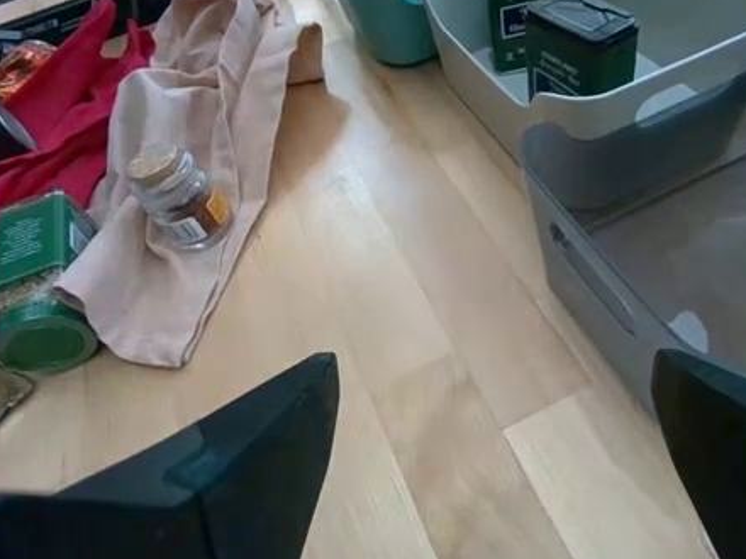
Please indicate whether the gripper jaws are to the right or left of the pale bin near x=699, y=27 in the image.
left

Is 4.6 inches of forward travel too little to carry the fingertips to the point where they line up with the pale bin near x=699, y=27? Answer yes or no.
Yes

